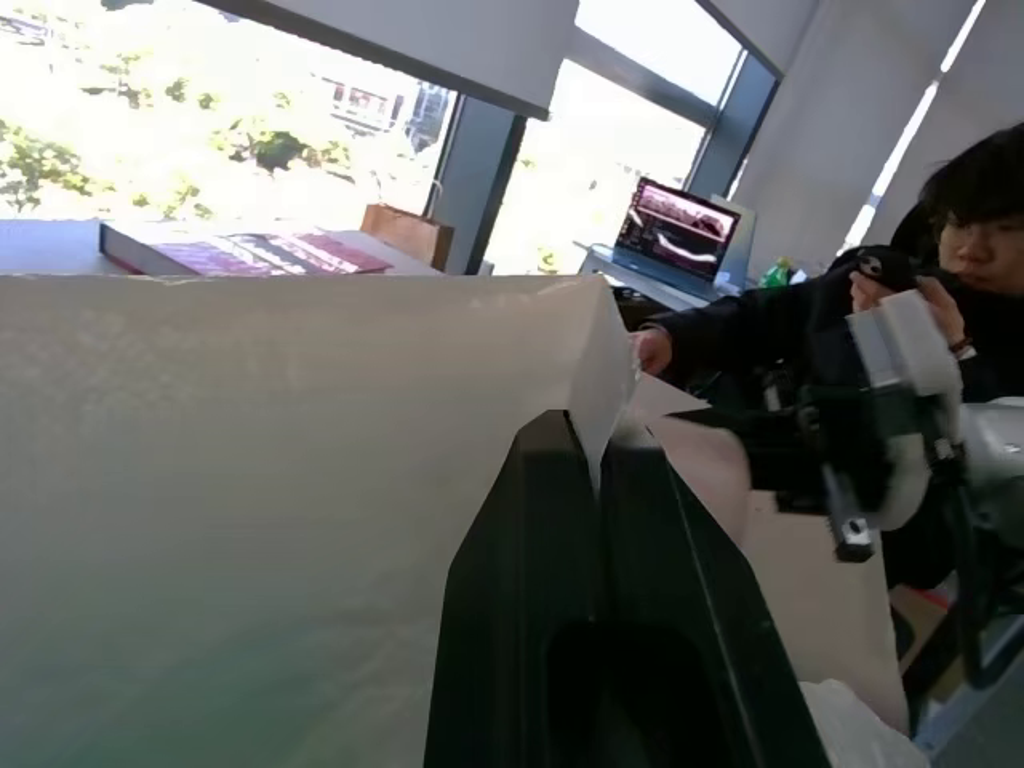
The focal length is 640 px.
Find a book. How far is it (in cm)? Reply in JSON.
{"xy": [157, 248], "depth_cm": 53.3}
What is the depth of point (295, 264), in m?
0.61
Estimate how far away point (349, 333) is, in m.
0.11
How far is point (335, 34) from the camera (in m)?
0.96
